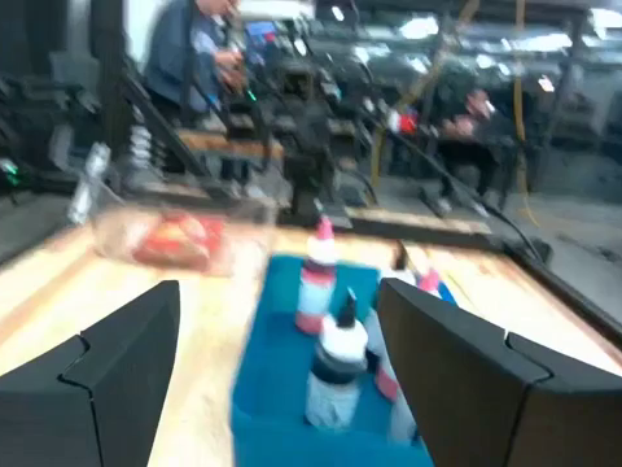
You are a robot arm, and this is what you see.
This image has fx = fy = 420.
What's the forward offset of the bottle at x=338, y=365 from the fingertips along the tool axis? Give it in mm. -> 126 mm
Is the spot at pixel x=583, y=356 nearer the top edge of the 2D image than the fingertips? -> No
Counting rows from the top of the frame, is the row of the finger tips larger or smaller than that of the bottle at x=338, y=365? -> Smaller
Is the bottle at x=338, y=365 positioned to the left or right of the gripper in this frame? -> Right
